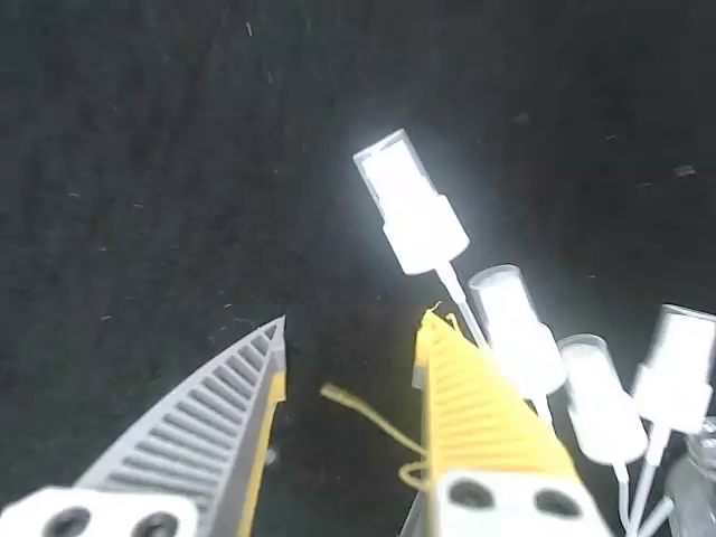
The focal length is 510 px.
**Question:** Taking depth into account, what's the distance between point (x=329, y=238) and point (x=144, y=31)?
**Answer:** 3.4 in

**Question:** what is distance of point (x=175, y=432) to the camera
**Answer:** 3.6 in

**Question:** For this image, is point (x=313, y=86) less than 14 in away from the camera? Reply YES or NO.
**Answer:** YES

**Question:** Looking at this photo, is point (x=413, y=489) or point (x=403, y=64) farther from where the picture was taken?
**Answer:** point (x=413, y=489)

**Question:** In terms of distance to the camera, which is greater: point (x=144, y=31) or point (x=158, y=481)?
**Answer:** point (x=144, y=31)

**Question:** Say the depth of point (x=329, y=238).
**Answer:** 6.8 in

